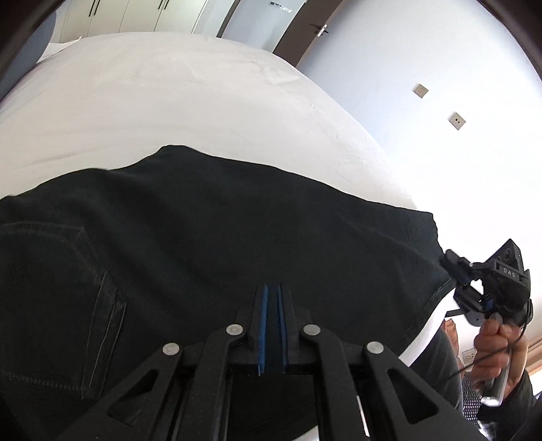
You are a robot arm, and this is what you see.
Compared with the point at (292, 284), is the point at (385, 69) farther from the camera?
Yep.
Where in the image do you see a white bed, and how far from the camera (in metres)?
(152, 95), 0.25 metres
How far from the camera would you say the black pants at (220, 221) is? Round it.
0.17 metres.
